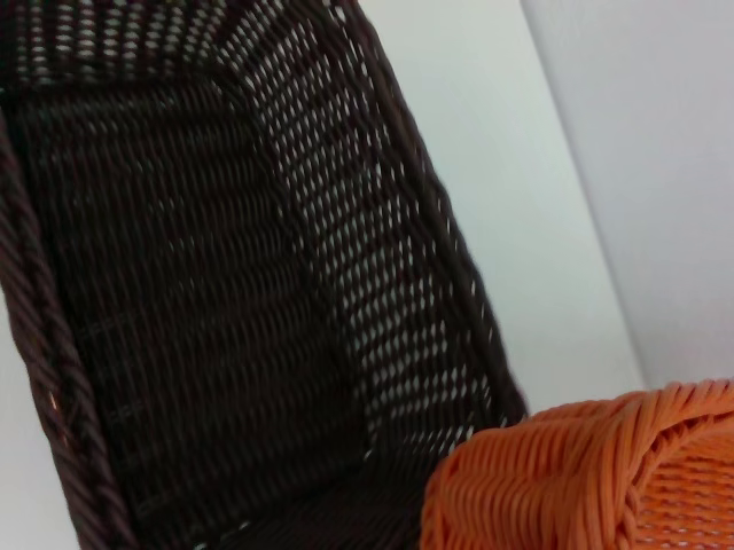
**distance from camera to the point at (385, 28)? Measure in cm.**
around 51.6 centimeters

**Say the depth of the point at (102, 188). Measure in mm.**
around 341 millimeters

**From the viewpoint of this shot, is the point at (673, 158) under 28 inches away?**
yes

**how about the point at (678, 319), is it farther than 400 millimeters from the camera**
yes

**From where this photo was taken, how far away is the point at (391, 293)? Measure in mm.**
around 363 millimeters

